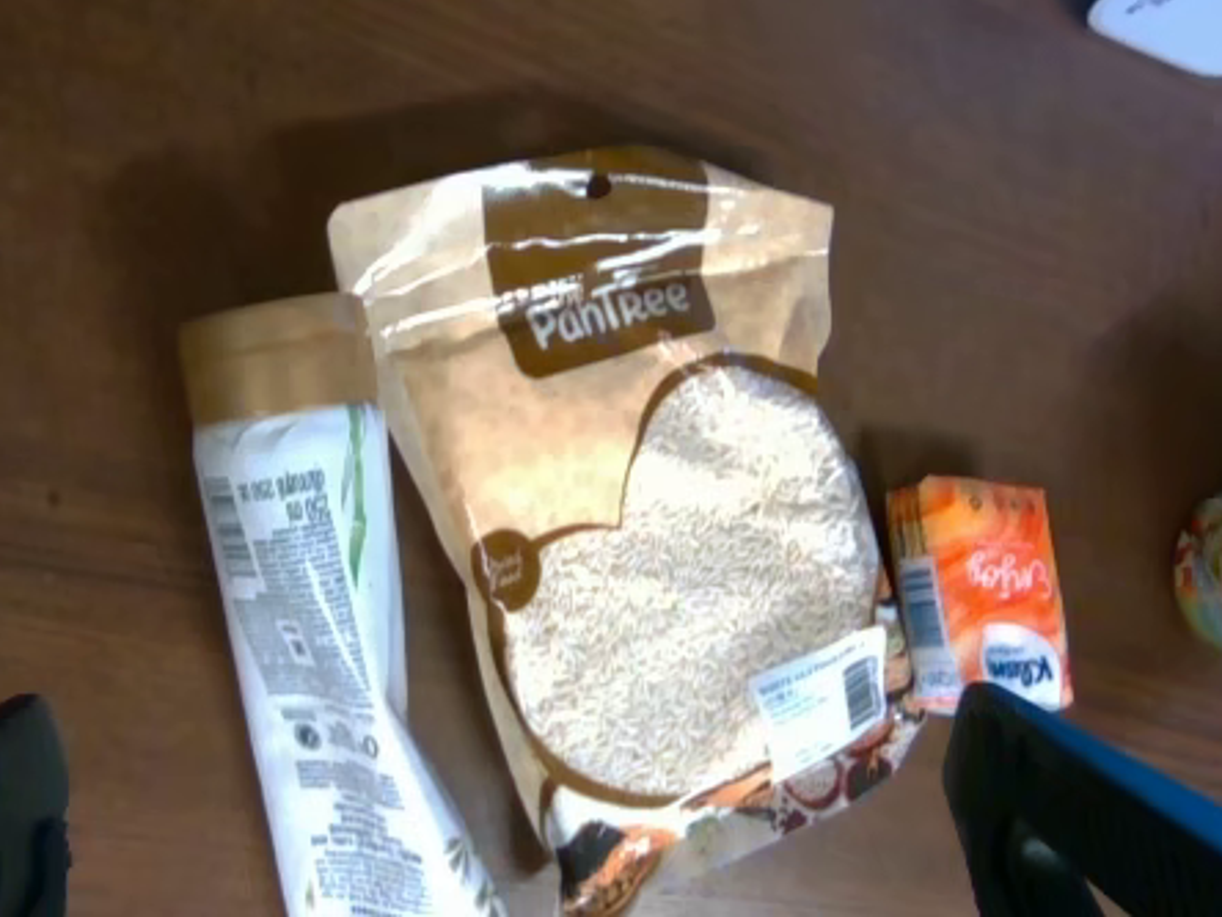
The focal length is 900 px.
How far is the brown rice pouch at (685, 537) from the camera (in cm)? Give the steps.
True span ≈ 22.5 cm
Endpoints: (554, 158), (786, 829)
Span in the image = √((786 − 554)² + (829 − 158)²) = 710 px
Depth = focal length × true span ÷ span in the image = 900 × 22.5 ÷ 710 = 28.5 cm
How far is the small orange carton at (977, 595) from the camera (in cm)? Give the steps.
True span ≈ 5.3 cm
Endpoints: (904, 608), (1057, 583)
Span in the image = √((1057 − 904)² + (608 − 583)²) = 155 px
Depth = focal length × true span ÷ span in the image = 900 × 5.3 ÷ 155 = 30.8 cm
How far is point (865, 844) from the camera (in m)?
0.32
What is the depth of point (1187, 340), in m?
0.37
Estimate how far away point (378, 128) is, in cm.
26.8
